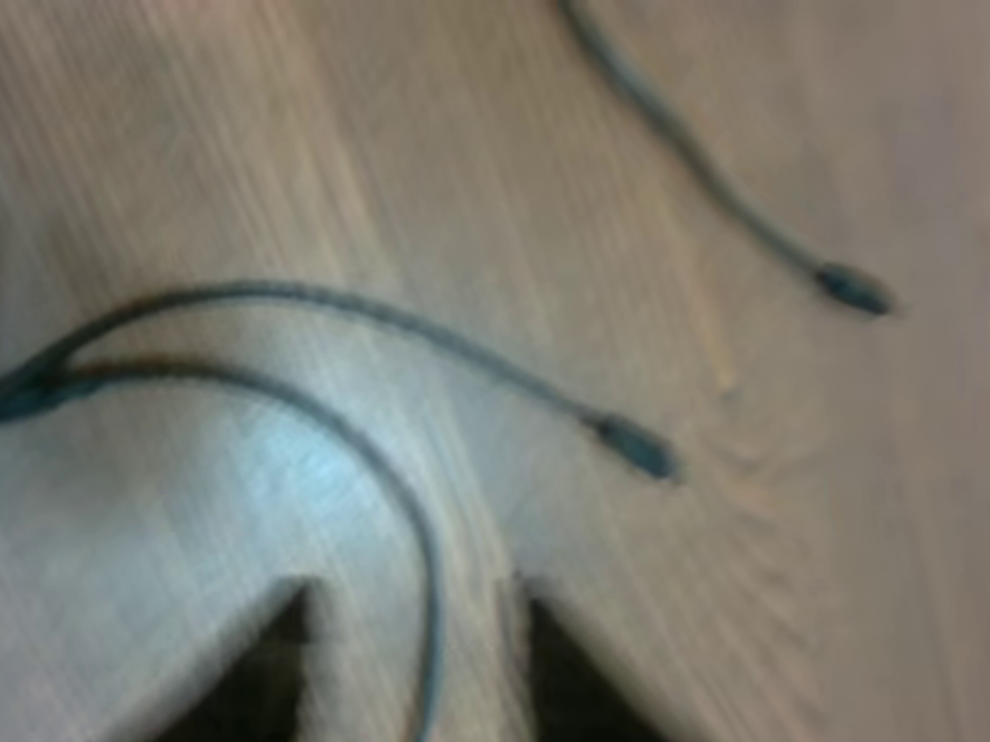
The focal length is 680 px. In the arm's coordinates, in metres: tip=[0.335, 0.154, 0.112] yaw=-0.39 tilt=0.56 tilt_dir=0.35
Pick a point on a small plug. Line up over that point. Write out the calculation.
Small plug: pixel (647, 454)
Going straight down, the gripper lands at: (254, 453)
Error right in the image ≈ 0.152 m
Error up in the image ≈ -0.011 m
Image right, in the arm's axes = (cos(yaw), sin(yaw)) = (cos(-0.39), sin(-0.39)) = (0.925, -0.380)
Image up, in the arm's axes = (-sin(yaw), cos(yaw)) = (0.380, 0.925)
Move = error right × image right + error up × image up = 0.152 × (0.925, -0.380) + (-0.011) × (0.380, 0.925) = (0.136, -0.068) m
Goal = tip + move = (0.335, 0.154) + (0.136, -0.068) = (0.471, 0.086) m
Distance to move = √(0.136² + (-0.068)²) = 0.152 m
Lined up to begin with (within 0.02 m)? 0.152 ≥ 0.02, so no
